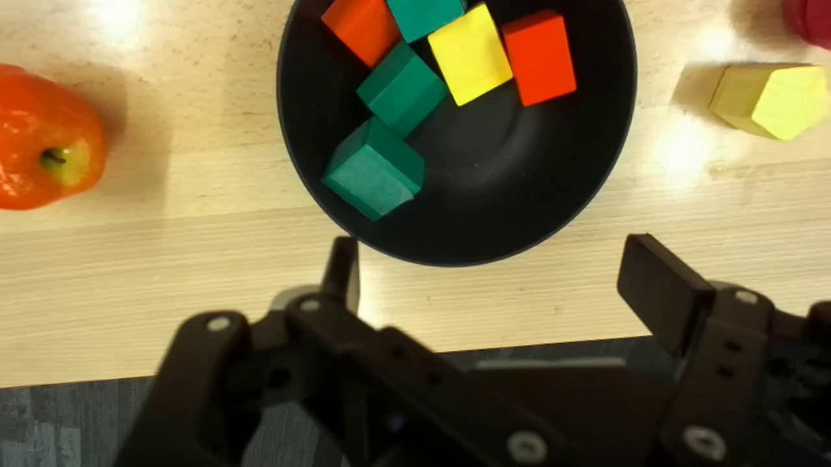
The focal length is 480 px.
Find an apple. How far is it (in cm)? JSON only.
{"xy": [45, 133], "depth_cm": 24.6}
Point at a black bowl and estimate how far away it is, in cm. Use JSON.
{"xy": [493, 194], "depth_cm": 29.4}
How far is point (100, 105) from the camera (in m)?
0.300
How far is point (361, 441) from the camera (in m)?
0.100
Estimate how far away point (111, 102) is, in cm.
29.9
